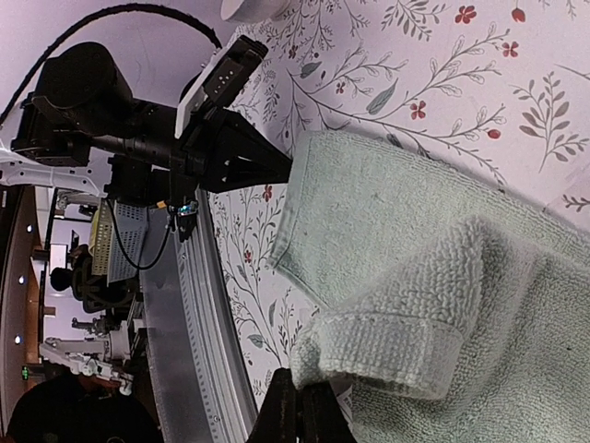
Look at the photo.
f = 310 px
What is the distance between the point at (467, 43) and the point at (536, 232), measured point to point (m)? Leave out the unit. -> 0.125
What is the depth value of the point at (366, 145) (m)? Leave out the unit. -> 0.214
Looking at this photo, would you say the point at (386, 129) is nearer to the camera than the point at (467, 43)? Yes or no? -> No
Distance of the point at (366, 145) relative to the point at (396, 312) (m)? Leave out the unit. -> 0.151
Which is closer to the camera if you compare the point at (396, 312) and the point at (70, 111)? -> point at (396, 312)
Could you estimate how far the point at (163, 59) is from the camera (m)? Leave out the unit. -> 0.538
Tell me the distance from the camera to the point at (536, 232). I need it in m. Leave out the unit. -> 0.123
